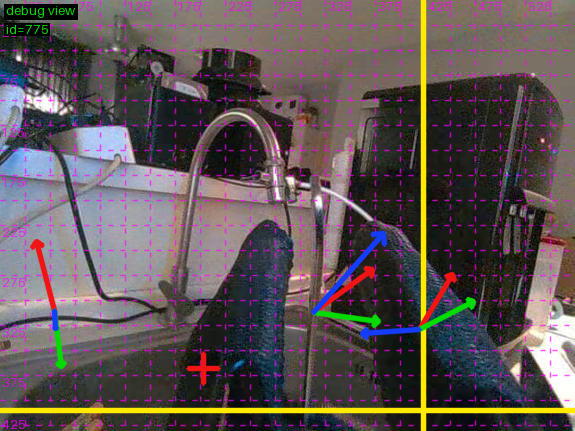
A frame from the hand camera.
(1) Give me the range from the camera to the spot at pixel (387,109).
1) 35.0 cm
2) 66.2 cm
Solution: 2)
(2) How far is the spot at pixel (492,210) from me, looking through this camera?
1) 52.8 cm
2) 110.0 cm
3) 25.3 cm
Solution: 1)
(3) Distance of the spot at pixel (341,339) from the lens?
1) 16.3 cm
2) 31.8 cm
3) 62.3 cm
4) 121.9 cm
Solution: 3)
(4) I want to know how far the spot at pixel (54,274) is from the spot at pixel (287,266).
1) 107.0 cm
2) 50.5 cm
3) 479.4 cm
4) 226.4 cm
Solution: 2)
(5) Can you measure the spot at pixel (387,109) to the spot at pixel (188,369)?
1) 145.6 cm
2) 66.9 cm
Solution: 2)
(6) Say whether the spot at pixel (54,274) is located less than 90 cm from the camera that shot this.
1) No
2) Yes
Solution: 2)
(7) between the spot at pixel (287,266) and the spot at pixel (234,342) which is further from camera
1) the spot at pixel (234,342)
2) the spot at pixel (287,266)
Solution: 2)
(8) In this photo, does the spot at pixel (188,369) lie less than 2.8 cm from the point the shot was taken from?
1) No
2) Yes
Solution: 1)
